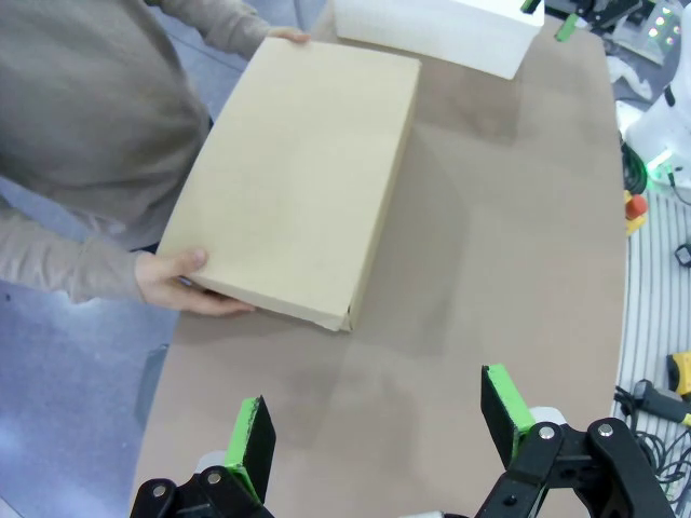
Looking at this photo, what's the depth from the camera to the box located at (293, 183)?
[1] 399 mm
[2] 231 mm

[1]

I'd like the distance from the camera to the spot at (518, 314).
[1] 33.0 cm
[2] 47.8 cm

[2]

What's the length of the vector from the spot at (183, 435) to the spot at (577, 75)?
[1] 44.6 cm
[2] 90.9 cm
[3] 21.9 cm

[2]

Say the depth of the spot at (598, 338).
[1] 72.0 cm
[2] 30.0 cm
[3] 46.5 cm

[3]

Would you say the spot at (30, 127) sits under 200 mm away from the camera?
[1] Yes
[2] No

[2]

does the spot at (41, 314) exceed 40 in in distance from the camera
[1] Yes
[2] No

[1]

